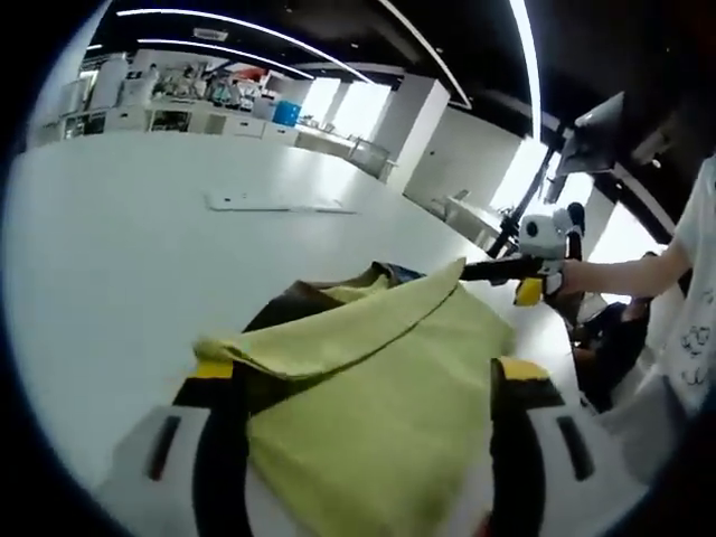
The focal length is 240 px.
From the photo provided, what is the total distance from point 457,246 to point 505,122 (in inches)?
200.06

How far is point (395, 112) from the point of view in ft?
12.98

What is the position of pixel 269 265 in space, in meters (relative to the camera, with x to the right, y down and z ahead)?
(-0.099, 0.004, 0.224)

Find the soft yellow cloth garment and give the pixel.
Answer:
(369, 392)

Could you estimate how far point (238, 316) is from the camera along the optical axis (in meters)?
0.16

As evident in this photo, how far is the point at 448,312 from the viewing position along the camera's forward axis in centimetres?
27.9

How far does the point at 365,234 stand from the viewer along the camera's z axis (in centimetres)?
39.7

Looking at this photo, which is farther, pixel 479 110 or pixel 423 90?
pixel 479 110

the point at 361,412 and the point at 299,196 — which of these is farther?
the point at 299,196

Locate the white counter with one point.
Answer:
[101,257]

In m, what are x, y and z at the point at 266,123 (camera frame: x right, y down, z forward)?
(-0.960, -1.323, 1.826)

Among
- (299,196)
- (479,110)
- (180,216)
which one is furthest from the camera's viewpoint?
(479,110)

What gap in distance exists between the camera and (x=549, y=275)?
238mm

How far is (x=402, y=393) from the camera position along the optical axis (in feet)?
0.52

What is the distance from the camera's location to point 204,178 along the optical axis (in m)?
0.32

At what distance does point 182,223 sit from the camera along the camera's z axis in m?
0.21

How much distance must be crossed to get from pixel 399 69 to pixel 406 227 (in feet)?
17.24

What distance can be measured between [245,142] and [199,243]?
0.65 m

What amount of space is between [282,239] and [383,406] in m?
0.22
